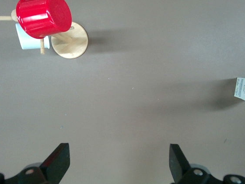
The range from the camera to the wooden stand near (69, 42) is 58.8 centimetres.
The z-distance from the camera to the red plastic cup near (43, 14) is 29.6 centimetres.
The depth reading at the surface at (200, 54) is 59.3 centimetres.
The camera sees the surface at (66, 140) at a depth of 65.6 centimetres.
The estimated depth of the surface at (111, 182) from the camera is 67.8 centimetres.
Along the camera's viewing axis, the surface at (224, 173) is 65.9 centimetres out.
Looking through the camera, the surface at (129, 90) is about 61.9 centimetres away.
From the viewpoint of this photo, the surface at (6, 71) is 62.2 centimetres away.
